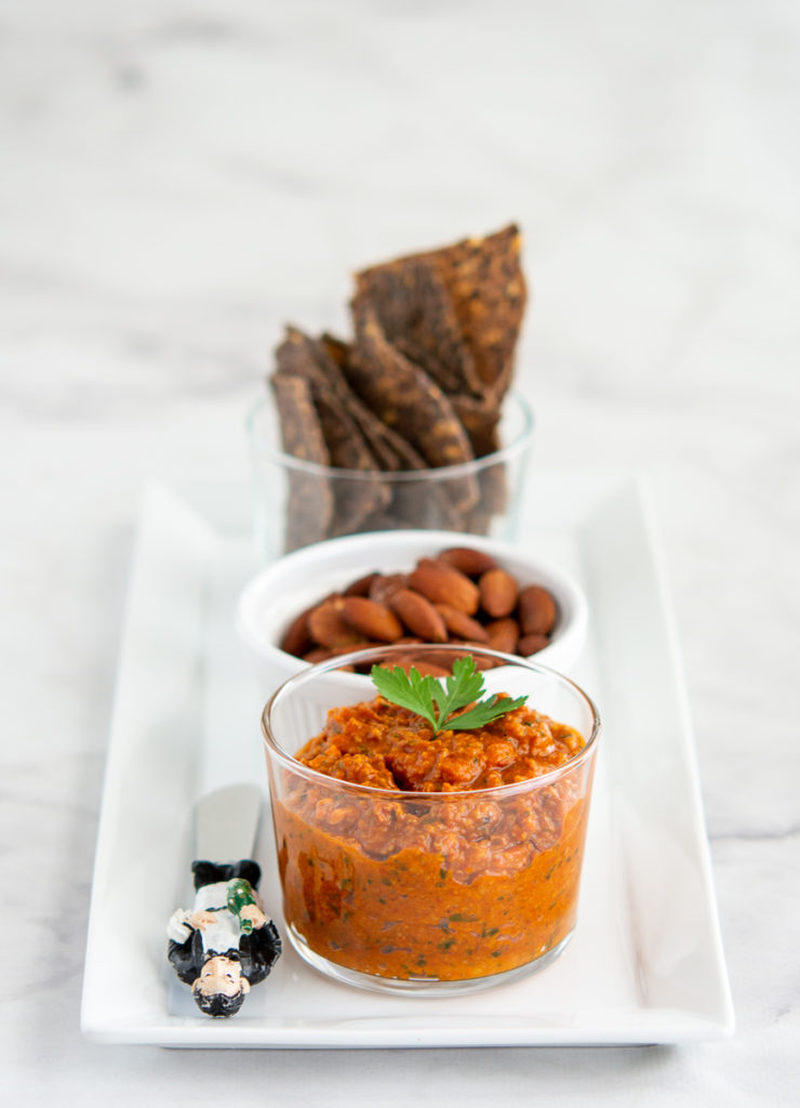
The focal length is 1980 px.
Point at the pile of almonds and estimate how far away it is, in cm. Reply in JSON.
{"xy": [428, 612], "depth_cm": 52.7}
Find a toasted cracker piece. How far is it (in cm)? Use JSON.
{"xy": [335, 434], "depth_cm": 60.6}
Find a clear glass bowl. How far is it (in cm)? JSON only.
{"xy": [428, 848], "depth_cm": 43.3}
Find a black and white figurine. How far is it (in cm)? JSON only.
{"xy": [223, 936], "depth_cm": 44.8}
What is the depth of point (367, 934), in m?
0.445
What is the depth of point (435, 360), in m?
0.630
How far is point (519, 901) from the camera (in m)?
0.442
